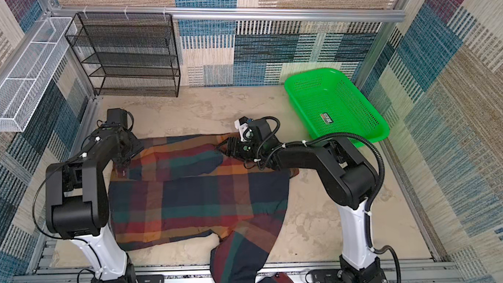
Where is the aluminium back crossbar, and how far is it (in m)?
(397, 14), 0.963 m
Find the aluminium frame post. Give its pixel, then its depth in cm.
(397, 10), 96.3 cm
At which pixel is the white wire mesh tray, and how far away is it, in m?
(16, 100), 0.731 m
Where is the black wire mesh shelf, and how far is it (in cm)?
(120, 54), 112.8 cm
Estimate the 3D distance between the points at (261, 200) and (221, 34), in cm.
62.7
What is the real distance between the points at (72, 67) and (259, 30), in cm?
75.9
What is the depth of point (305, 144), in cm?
66.9
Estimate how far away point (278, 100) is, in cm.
119.9
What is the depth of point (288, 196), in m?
0.91
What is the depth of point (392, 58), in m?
1.04
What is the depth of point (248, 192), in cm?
91.8
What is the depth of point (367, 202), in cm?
57.1
